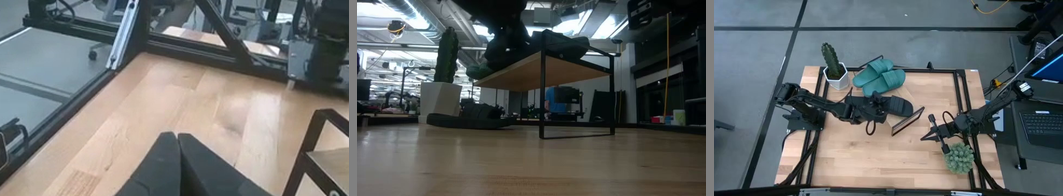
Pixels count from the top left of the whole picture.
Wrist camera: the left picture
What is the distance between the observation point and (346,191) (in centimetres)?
20.9

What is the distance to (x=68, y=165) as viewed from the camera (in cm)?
41.1

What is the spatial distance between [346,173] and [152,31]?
0.594 m

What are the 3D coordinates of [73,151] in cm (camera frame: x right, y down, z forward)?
(-12.8, 6.7, 43.4)

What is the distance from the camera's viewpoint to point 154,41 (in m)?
0.744

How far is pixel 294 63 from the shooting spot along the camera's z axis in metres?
0.691

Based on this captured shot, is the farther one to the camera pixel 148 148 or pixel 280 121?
pixel 280 121

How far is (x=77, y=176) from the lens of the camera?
397 millimetres

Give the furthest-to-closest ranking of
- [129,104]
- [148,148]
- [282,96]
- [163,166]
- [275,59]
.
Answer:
[275,59]
[282,96]
[129,104]
[148,148]
[163,166]

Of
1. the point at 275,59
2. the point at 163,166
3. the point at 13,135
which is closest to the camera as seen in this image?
the point at 163,166

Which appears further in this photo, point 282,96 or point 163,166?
point 282,96

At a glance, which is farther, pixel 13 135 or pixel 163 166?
pixel 13 135

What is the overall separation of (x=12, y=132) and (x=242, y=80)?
41.8 centimetres

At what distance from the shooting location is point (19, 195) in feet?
1.187

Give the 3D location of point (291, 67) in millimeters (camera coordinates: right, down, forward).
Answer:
(219, -58, 676)

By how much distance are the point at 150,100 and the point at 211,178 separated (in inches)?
19.37

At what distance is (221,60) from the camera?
2.274 ft

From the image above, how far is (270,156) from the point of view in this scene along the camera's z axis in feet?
1.557

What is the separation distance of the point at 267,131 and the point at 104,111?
0.243m

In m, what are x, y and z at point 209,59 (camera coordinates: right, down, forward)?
(0.068, -0.076, 0.699)

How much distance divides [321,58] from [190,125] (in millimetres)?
291

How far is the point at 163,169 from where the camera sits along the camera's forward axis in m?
0.077

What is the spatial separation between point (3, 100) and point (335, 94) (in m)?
1.957
